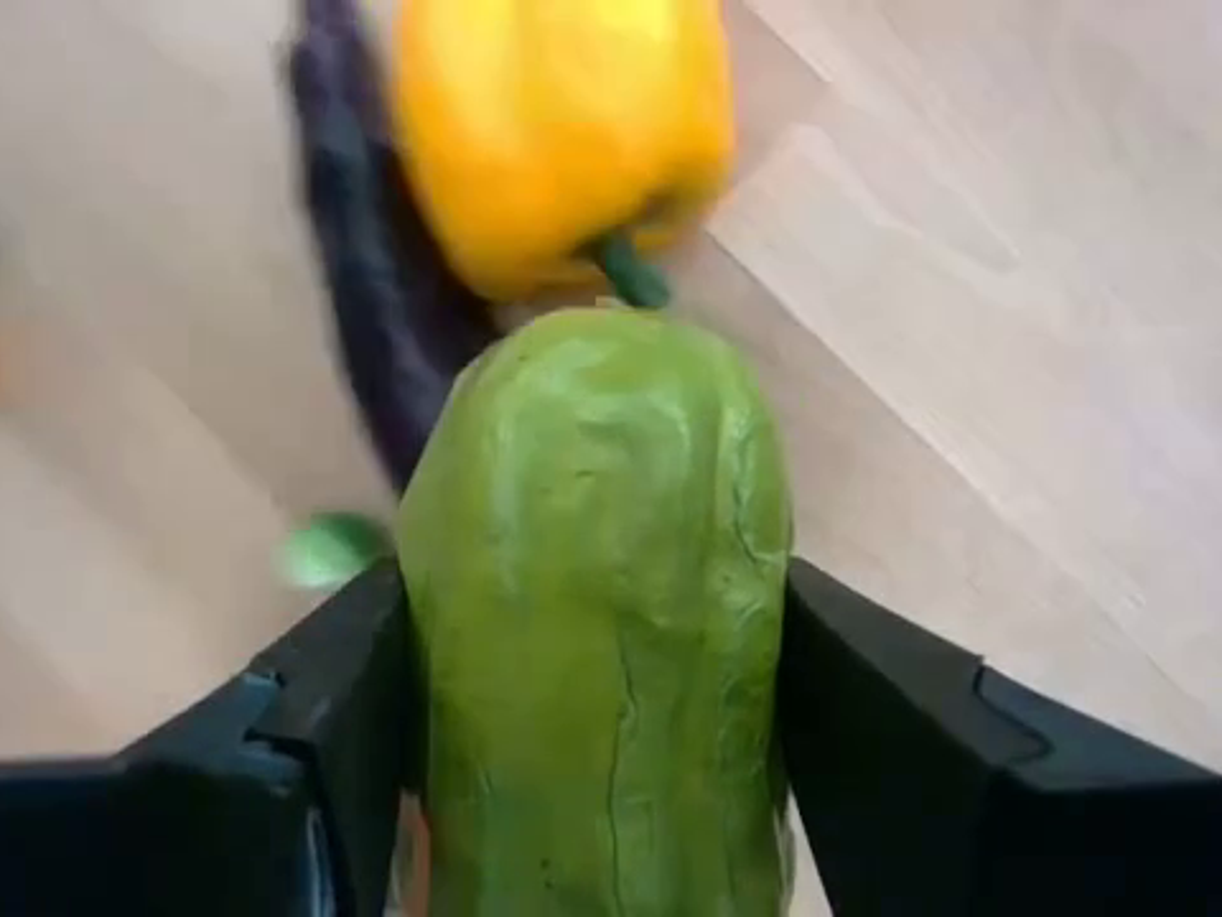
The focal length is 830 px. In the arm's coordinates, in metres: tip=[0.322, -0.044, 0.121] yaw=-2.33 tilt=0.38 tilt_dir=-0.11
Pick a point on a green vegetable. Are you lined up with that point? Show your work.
Green vegetable: pixel (596, 612)
Spot straight below the gripper: (594, 601)
Error right in the picture ≈ 0.004 m
Error up in the picture ≈ 0.005 m
Picture right, in the arm's axes = (cos(yaw), sin(yaw)) = (cos(-2.33), sin(-2.33)) = (-0.688, -0.725)
Picture up, in the arm's axes = (-sin(yaw), cos(yaw)) = (0.725, -0.688)
Move = error right · picture right + error up · picture up = 0.004 · (-0.688, -0.725) + 0.005 · (0.725, -0.688) = (0.001, -0.006) m
Target = tip + move = (0.322, -0.044) + (0.001, -0.006) = (0.323, -0.050) m
Distance to move = √(0.001² + (-0.006)²) = 0.006 m
Lined up (within 0.02 m)? 0.006 < 0.02, so yes
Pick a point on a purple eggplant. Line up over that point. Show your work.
Purple eggplant: pixel (367, 268)
Spot straight below the gripper: (594, 601)
Error right in the picture ≈ -0.065 m
Error up in the picture ≈ 0.058 m
Picture right, in the arm's axes = (cos(yaw), sin(yaw)) = (cos(-2.33), sin(-2.33)) = (-0.688, -0.725)
Picture up, in the arm's axes = (-sin(yaw), cos(yaw)) = (0.725, -0.688)
Move = error right · picture right + error up · picture up = -0.065 · (-0.688, -0.725) + 0.058 · (0.725, -0.688) = (0.087, 0.007) m
Target = tip + move = (0.322, -0.044) + (0.087, 0.007) = (0.409, -0.037) m
Distance to move = √(0.087² + 0.007²) = 0.087 m
Already lined up (within 0.02 m)? 0.087 ≥ 0.02, so no
